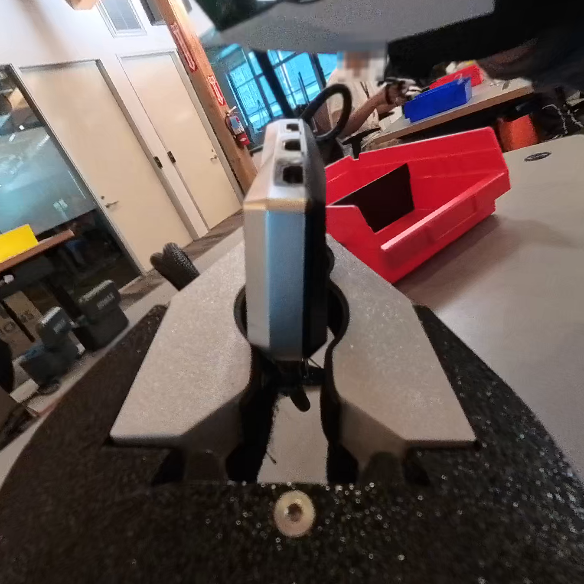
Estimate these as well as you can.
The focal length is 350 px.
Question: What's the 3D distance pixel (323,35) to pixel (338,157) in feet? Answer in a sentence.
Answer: Measured in 3D, the distance from pixel (323,35) to pixel (338,157) is 6 ft.

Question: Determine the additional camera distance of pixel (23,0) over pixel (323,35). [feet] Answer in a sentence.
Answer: The depth of pixel (23,0) exceeds that of pixel (323,35) by 10 ft.

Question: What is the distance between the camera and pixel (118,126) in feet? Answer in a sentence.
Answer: The z-distance from the camera to pixel (118,126) is 13 ft.

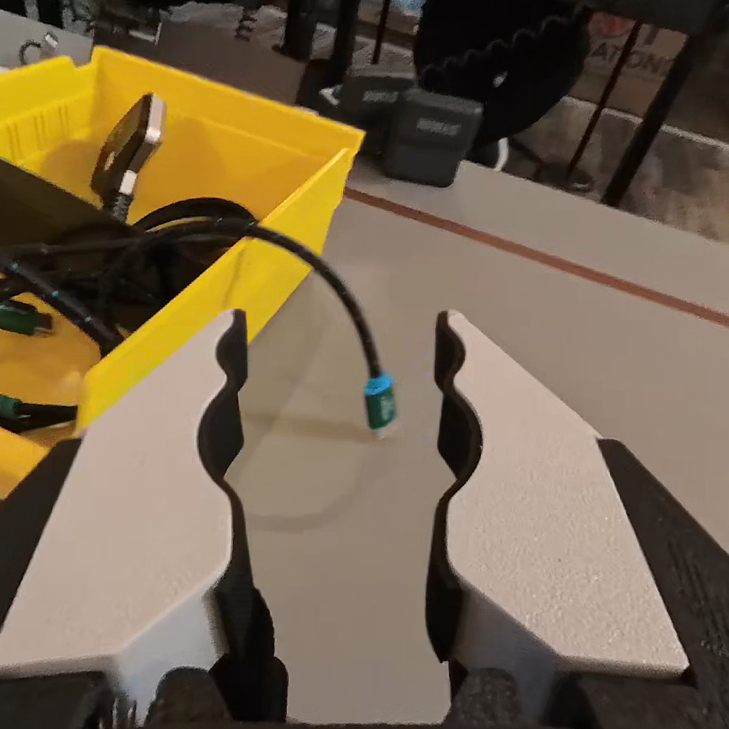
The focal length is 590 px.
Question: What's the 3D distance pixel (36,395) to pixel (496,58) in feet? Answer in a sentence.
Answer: Measured in 3D, the distance from pixel (36,395) to pixel (496,58) is 5 ft.

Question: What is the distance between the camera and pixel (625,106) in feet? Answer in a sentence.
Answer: The z-distance from the camera to pixel (625,106) is 12 ft.

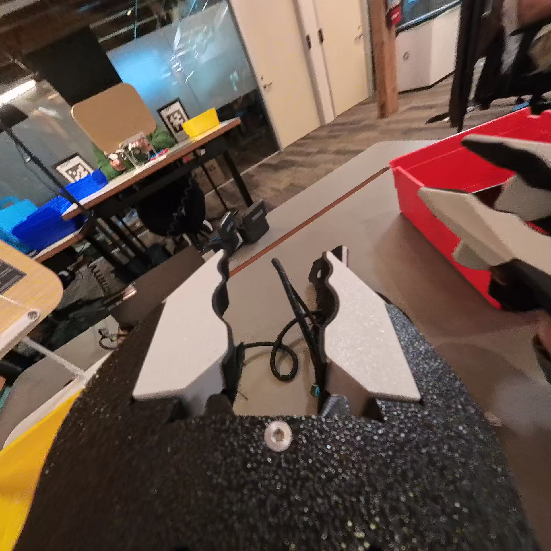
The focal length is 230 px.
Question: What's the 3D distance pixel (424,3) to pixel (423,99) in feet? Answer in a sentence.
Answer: Measured in 3D, the distance from pixel (424,3) to pixel (423,99) is 6 ft.

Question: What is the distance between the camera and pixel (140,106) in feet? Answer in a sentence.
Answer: The z-distance from the camera to pixel (140,106) is 4 ft.

